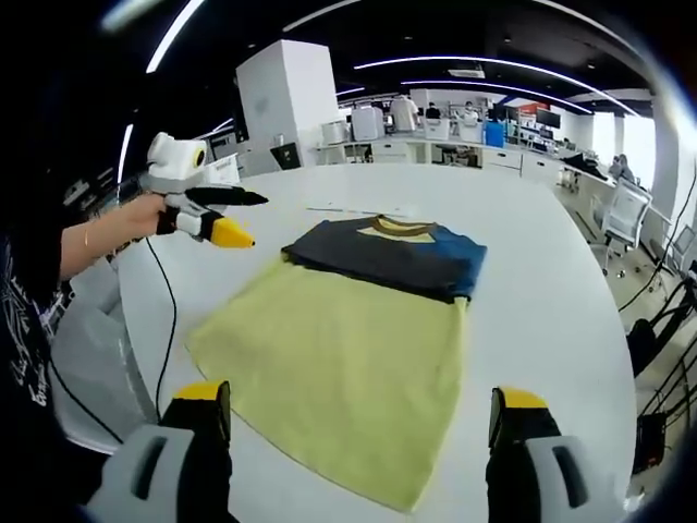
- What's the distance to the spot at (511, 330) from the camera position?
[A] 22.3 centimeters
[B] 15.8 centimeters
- A
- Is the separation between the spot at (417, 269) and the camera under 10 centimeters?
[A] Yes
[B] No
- B
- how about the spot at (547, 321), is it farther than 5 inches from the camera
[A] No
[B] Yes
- B
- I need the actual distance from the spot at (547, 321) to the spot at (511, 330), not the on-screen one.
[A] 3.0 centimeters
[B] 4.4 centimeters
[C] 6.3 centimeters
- C
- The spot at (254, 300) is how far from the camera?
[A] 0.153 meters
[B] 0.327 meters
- B
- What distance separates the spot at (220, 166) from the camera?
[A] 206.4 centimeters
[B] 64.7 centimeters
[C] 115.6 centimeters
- C
